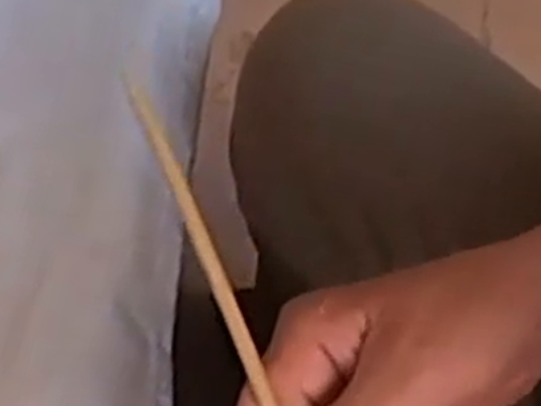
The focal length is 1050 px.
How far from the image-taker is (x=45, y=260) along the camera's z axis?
58.9cm

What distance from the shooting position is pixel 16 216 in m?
0.59

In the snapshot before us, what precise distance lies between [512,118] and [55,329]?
273mm

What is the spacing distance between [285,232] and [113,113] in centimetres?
11.5

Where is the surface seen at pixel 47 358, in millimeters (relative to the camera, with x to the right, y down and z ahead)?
(-110, 80, 562)

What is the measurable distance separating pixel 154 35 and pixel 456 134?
19.7 centimetres

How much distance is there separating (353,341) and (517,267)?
0.201 ft

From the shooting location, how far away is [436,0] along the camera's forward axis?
160.9 cm

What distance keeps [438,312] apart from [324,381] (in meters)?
0.04

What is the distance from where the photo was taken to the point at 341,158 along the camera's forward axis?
612 millimetres

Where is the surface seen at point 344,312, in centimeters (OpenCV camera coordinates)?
(2.4, 3.5, 33.9)

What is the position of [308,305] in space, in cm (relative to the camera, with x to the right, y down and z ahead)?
(1.3, 3.4, 34.6)

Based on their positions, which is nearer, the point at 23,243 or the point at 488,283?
the point at 488,283

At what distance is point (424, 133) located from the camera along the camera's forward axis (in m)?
0.60

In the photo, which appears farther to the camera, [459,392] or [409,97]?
[409,97]

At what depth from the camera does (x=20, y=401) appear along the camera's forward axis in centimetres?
54.8

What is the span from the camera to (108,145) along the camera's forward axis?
1.981 feet

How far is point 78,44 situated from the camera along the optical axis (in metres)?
0.65

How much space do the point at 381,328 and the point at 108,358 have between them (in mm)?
269

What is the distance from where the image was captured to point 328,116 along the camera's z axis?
61.3 centimetres
